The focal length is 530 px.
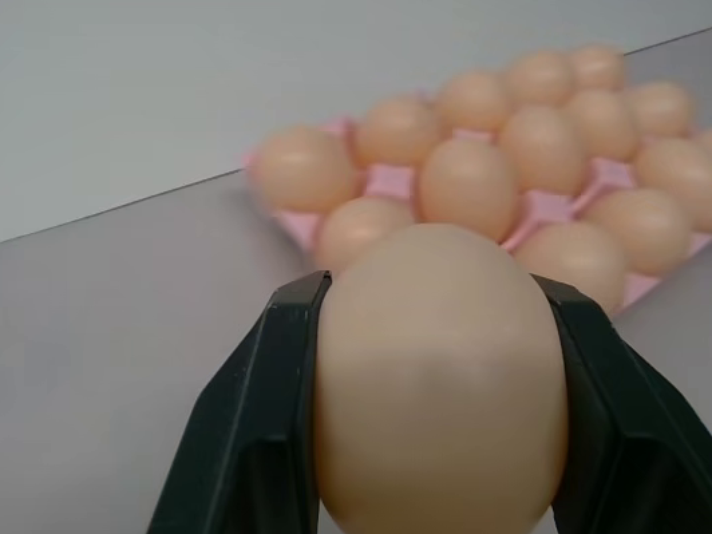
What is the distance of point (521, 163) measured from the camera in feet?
0.703

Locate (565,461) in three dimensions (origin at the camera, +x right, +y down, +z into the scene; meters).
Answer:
(0.028, 0.026, 0.069)

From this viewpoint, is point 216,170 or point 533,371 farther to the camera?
point 216,170

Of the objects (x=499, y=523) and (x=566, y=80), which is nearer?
(x=499, y=523)

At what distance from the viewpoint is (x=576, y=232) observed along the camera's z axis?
17.8cm

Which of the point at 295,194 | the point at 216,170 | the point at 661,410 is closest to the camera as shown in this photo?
the point at 661,410

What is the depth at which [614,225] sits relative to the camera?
0.637 ft

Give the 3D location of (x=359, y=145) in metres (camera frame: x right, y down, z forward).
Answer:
(0.001, -0.050, 0.217)

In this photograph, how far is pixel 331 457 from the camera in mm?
69

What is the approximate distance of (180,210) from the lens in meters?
0.226

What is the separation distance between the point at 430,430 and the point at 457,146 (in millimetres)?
149

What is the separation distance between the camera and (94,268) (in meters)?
0.201

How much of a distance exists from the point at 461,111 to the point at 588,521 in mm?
194

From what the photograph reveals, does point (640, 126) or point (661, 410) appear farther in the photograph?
point (640, 126)

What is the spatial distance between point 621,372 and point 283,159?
0.492 feet

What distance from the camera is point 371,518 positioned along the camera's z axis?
2.72 inches

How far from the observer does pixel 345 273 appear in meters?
0.082

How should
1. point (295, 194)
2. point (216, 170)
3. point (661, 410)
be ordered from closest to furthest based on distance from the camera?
point (661, 410), point (295, 194), point (216, 170)

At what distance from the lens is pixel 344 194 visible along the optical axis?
0.650 ft

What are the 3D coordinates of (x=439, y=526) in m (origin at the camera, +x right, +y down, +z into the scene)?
(0.011, 0.034, 0.067)

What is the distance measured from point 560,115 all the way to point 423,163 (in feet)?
0.218

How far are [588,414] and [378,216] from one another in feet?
0.388

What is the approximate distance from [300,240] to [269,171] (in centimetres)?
3.0
